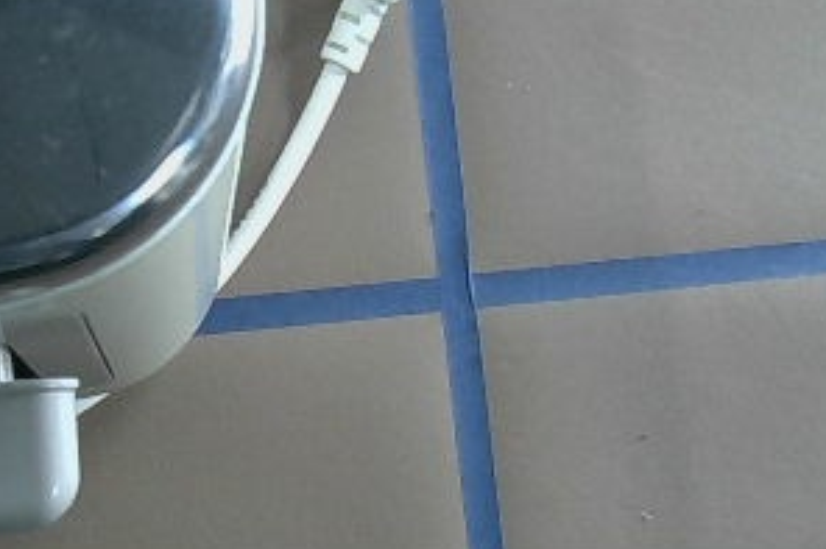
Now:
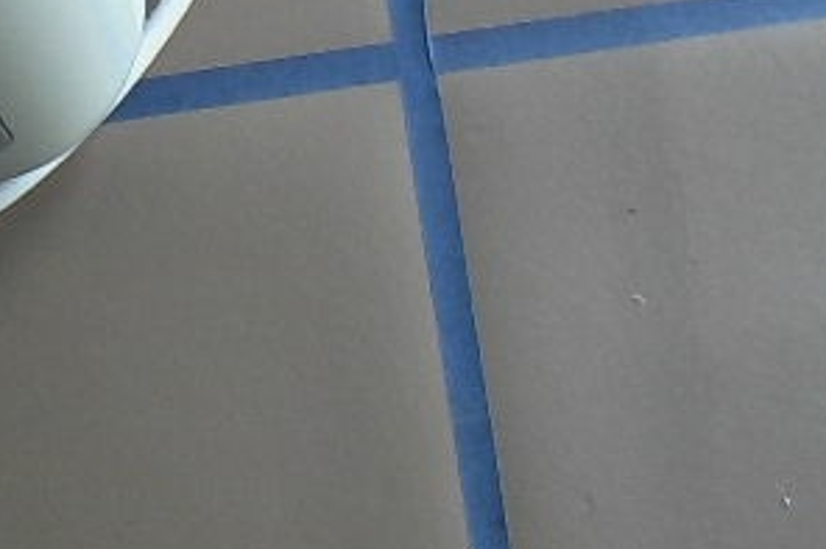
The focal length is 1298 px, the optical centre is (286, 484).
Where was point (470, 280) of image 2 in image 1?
[498, 493]
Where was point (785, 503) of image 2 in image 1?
out of view
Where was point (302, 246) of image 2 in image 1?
[349, 456]
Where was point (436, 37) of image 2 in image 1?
[477, 275]
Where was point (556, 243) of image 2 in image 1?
[575, 464]
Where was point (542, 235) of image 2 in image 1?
[563, 456]
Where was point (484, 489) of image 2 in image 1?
out of view
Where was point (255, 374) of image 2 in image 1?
out of view
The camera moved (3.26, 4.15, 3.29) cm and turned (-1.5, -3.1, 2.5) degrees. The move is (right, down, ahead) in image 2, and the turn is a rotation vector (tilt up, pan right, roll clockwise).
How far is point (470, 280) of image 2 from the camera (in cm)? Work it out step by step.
Match in image 1: (498, 493)
Lens distortion: small
Without the rotation = (498, 493) rotated by (1.5, 3.1, -2.5) degrees = (570, 448)
Parallax in y = 448 - 280 = 168 px
Pixels from centre = 448 - 484 = -36 px
Depth = (focal length * move down - pixels from centre * move ahead) / parallax = (1298 * 4.15 - (-36) * 3.29) / 168 = (5386.7 - (-118.44)) / 168 = 5505.14 / 168 = 32.8 cm
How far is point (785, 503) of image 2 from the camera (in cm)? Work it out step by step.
Match in image 1: out of view, so can't triangulate
Depth ~ 32.8 cm
